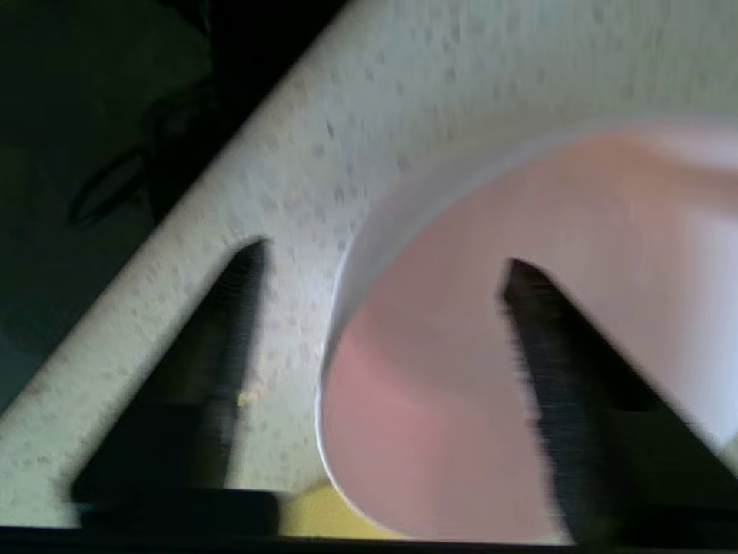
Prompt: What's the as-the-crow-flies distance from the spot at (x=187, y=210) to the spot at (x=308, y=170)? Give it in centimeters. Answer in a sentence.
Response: The distance separating the spot at (x=187, y=210) and the spot at (x=308, y=170) is roughly 3.2 cm.

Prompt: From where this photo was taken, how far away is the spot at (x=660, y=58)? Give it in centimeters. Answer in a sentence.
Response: The estimated depth of the spot at (x=660, y=58) from the camera is 13.4 cm.

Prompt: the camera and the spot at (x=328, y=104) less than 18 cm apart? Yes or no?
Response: yes

